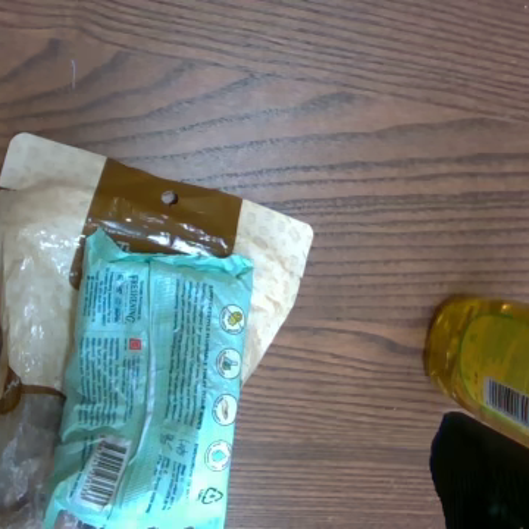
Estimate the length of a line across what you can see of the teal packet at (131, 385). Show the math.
True size ≈ 7.4 cm
Opposite edges: (65, 378), (238, 398)
Size in pixels = √((238 - 65)² + (398 - 378)²) = 174 px
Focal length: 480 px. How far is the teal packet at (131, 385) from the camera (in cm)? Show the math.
Depth = focal length · true size / size in pixels = 480 · 7.4 / 174 = 20.4 cm
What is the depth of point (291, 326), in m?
0.26
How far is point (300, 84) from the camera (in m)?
0.24
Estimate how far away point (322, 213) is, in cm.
25.0
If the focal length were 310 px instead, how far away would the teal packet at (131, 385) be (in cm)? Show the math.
Depth = focal length · true size / size in pixels = 310 · 7.4 / 174 = 13.2 cm
